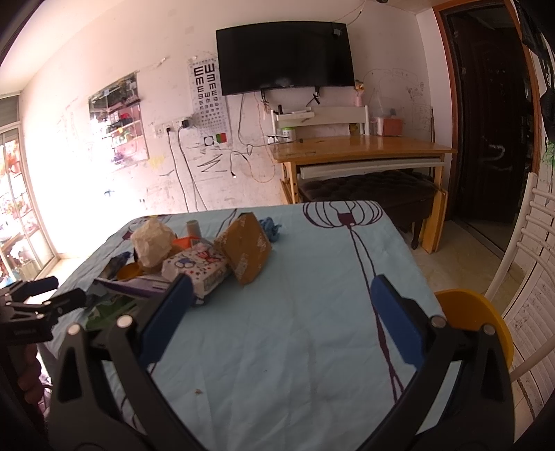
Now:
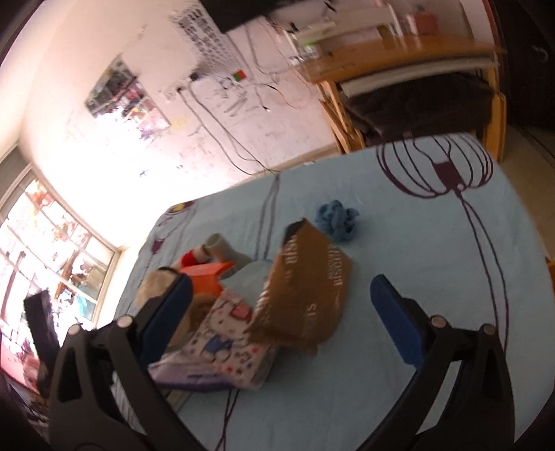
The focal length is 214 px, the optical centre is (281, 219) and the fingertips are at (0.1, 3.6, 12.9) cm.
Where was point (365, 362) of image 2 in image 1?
[273, 296]
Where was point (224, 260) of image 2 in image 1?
[194, 236]
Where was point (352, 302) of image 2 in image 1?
[268, 268]
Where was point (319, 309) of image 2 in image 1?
[249, 260]
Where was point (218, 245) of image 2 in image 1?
[194, 224]
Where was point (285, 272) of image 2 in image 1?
[237, 228]
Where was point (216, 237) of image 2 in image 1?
[194, 221]
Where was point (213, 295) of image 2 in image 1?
[185, 247]
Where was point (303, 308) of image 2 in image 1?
[241, 253]
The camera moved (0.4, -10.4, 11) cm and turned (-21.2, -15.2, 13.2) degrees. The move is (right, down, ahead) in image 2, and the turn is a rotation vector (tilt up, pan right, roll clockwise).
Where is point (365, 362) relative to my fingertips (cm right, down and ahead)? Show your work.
In image 1: (273, 296)
Lens distortion: too large to triangulate
Estimated depth ≈ 11.0 cm
Right of the camera ≈ 5.6 cm
Down from the camera ≈ 9.5 cm
Offset = (right, down, depth) − fingertips = (5.6, 9.5, 11.0) − (0.1, 3.6, 12.9) = (5.5, 5.9, -1.9) cm
Between the fingers? no
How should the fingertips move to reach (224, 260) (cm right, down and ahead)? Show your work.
In image 1: (194, 236)
Lens distortion: small
Corrected for the turn = (194, 236) rotated by (21.2, 15.2, -13.2) degrees = (251, 169)
Disparity in y = 169 − 260 = -91 px
Pixels from centre = 169 − 219 = -50 px
Depth = (focal length × move down − pixels from centre × move ahead) ÷ disparity = (214 × (-10.4) − (-50) × 11) ÷ (-91) = (-2225.6 − (-550)) ÷ (-91) = -1675.6 ÷ (-91) = 18.4 cm
Right of the camera ≈ -5.1 cm
Down from the camera ≈ 3.7 cm
Offset = (right, down, depth) − fingertips = (-5.1, 3.7, 18.4) − (0.1, 3.6, 12.9) = (-5.2, 0.1, 5.5) cm
Between the fingers? no
